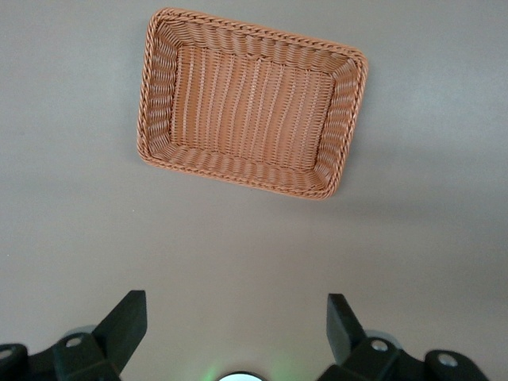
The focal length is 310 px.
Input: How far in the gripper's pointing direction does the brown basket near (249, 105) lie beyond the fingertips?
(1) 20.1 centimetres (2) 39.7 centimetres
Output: (2) 39.7 centimetres
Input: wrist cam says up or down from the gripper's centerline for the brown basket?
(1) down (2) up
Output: (2) up
